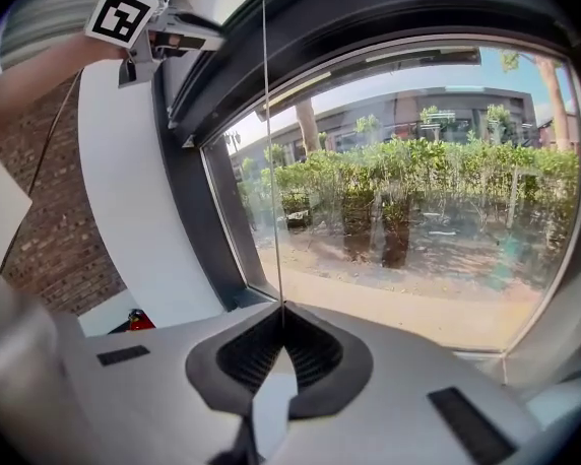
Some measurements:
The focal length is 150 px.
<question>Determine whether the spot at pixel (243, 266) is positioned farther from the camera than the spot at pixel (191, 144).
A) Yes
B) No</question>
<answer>A</answer>
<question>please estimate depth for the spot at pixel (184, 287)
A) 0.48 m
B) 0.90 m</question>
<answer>A</answer>
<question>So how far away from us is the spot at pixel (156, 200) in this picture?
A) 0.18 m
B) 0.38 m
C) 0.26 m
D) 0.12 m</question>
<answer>B</answer>
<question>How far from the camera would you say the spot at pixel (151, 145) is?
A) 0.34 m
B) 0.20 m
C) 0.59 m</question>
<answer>A</answer>
